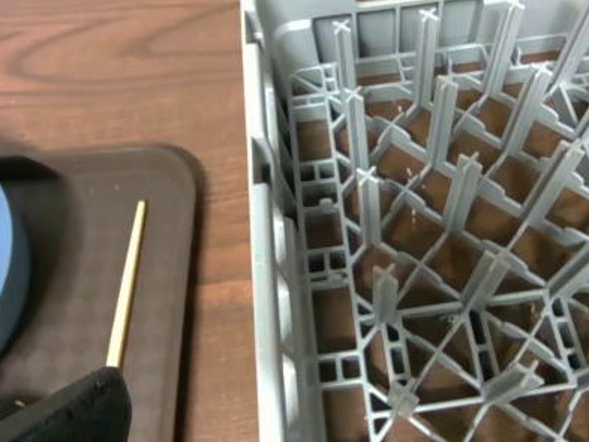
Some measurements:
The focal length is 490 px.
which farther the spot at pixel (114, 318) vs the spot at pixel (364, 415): spot at pixel (114, 318)
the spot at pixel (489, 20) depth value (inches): 13.5
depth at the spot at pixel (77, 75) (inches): 17.1
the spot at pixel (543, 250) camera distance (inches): 11.6
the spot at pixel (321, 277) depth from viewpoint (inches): 12.1
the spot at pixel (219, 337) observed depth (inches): 12.3
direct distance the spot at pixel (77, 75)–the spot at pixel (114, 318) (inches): 8.8
